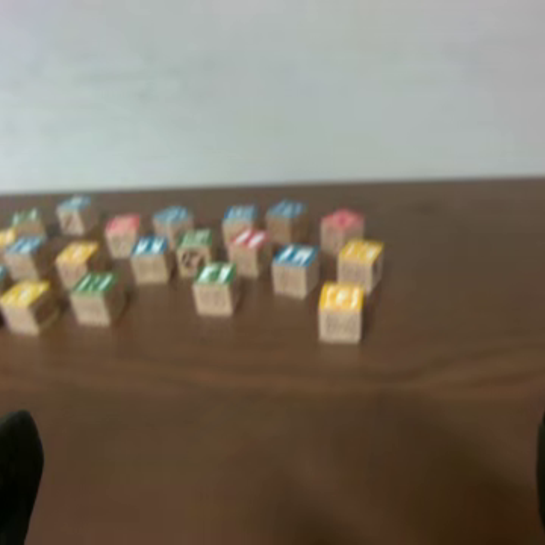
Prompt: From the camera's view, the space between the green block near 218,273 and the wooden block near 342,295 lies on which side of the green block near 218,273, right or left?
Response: Right

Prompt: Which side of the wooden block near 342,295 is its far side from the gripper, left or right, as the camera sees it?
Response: Right

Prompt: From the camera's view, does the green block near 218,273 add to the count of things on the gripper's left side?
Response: Yes

